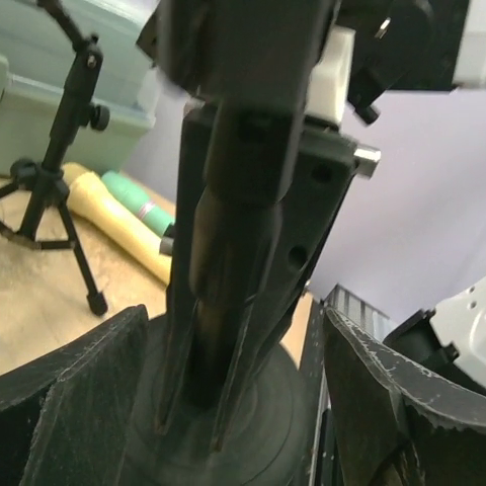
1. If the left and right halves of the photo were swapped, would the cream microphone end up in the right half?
Yes
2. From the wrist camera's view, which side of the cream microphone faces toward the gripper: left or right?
Right
